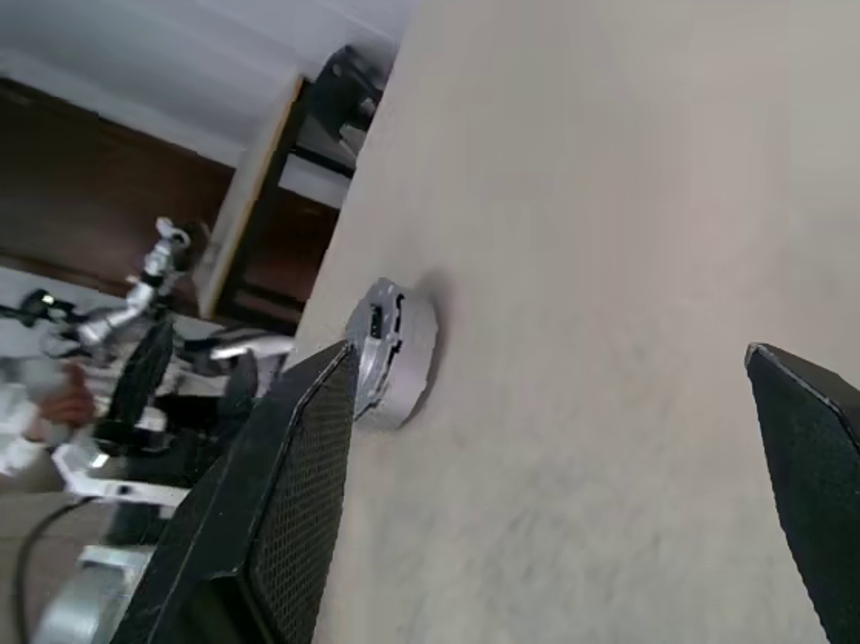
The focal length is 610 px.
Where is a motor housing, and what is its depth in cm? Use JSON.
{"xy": [409, 350], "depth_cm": 32.9}
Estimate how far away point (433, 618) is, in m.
0.253
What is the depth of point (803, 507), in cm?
8.5
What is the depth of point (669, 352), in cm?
19.7
